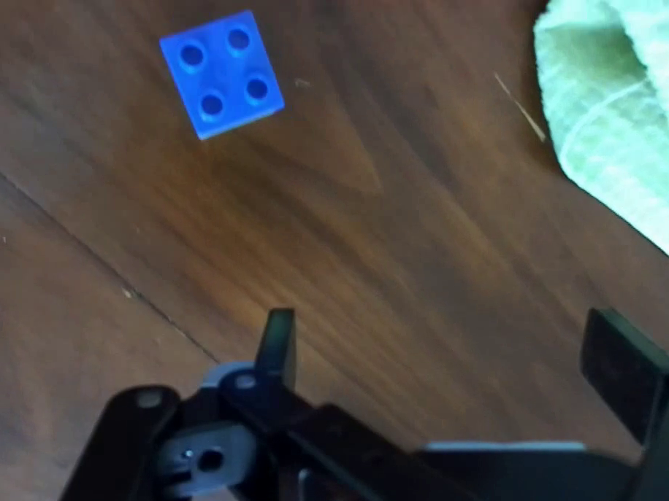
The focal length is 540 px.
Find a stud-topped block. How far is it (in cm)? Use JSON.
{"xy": [222, 76], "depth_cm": 17.9}
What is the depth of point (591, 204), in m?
0.267
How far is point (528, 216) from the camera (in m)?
0.261
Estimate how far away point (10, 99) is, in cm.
20.3
